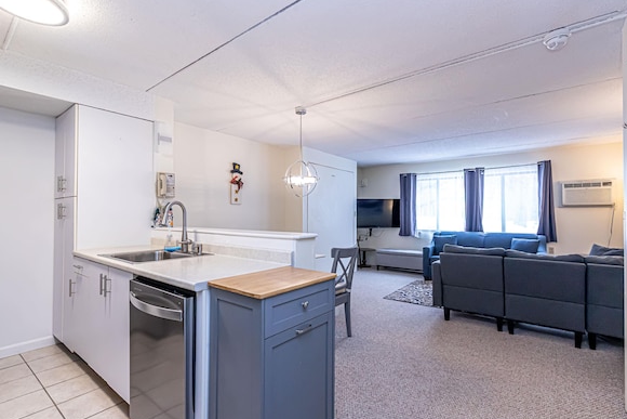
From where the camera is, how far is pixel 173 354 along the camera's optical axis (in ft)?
4.99

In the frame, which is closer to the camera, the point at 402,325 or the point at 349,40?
the point at 349,40

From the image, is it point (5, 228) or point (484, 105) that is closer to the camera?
point (5, 228)

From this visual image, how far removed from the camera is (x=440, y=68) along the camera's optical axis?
2579 millimetres

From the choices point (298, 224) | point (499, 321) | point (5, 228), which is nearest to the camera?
point (5, 228)

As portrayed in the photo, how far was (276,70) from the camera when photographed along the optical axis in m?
2.59

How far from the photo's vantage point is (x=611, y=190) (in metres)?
5.10

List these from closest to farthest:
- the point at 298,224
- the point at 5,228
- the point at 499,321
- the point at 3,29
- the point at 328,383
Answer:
the point at 328,383, the point at 3,29, the point at 5,228, the point at 499,321, the point at 298,224

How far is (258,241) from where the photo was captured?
2.15 m

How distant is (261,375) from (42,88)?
2737mm

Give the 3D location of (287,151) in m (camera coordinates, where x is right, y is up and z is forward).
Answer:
(-0.46, 0.99, 5.36)

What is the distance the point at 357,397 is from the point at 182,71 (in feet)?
9.28

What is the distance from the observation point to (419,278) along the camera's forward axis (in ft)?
19.8

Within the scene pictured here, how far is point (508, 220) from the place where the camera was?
6007 mm

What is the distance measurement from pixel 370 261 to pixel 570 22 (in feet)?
20.2

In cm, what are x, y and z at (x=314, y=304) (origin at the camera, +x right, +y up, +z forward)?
(0, -47, 155)

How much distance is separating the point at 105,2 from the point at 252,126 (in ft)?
7.79

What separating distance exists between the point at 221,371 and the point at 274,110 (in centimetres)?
281

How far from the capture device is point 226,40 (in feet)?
7.04

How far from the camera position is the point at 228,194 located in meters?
4.43

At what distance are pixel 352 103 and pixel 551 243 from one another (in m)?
4.72

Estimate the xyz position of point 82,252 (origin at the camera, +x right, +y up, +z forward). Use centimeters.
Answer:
(-183, -34, 246)

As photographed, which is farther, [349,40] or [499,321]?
[499,321]
